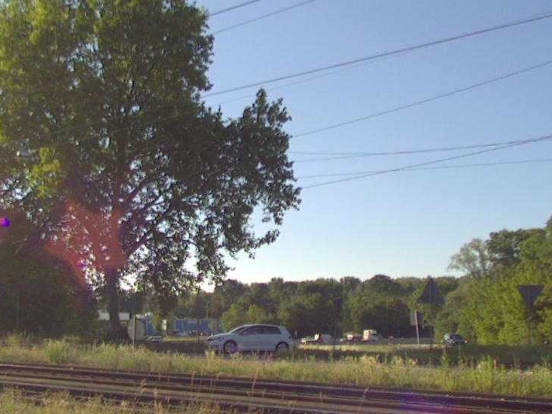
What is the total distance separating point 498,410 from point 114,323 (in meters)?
30.9

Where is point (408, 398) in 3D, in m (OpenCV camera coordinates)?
(2.12, 3.02, 12.38)

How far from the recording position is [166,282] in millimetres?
44687

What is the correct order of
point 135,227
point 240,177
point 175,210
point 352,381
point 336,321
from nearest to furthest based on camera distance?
point 352,381, point 240,177, point 175,210, point 336,321, point 135,227

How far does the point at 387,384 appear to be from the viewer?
13585mm

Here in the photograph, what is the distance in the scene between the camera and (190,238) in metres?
41.1

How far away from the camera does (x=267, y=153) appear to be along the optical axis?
37.1 meters

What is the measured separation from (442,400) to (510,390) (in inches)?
53.3

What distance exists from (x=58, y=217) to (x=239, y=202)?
9.79 meters

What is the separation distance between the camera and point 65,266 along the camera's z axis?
137 ft

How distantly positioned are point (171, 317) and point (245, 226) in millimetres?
7605

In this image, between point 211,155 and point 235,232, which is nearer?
point 211,155

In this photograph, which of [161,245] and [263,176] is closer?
[263,176]

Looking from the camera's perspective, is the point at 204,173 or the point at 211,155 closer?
the point at 211,155

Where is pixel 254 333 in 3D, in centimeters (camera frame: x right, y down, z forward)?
(-103, 575, 3497)

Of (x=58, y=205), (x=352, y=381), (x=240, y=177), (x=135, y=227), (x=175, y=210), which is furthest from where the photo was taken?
(x=135, y=227)

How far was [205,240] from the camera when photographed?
43.9m

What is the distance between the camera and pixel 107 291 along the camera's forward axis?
148ft

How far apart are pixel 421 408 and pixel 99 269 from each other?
38321 mm

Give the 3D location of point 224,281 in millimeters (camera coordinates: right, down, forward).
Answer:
(-3082, 4280, 44389)

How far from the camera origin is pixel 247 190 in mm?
39278

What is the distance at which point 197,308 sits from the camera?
39203mm

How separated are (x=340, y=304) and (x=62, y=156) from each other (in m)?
18.0
